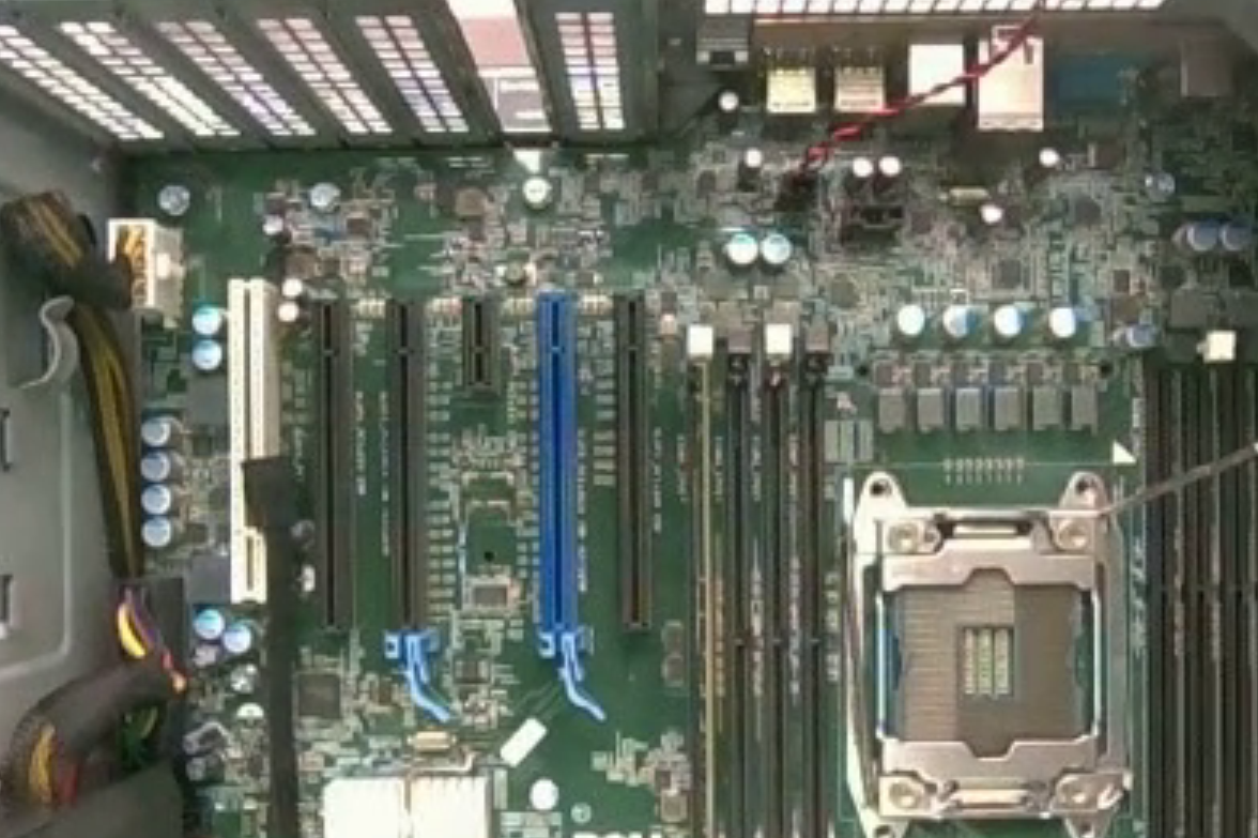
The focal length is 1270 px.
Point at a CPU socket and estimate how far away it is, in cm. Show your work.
Location: (986, 611)
Opposite edges: (986, 508), (986, 817)
Apparent size = 817 − 508 = 309 px
True size ≈ 8.4 cm
Distance = focal length × true size ÷ apparent size = 1270 × 8.4 ÷ 309 = 34.5 cm
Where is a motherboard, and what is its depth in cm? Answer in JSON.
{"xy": [778, 499], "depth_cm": 34.5}
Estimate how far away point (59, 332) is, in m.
0.30
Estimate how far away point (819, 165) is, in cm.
32.9
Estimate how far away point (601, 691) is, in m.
0.35
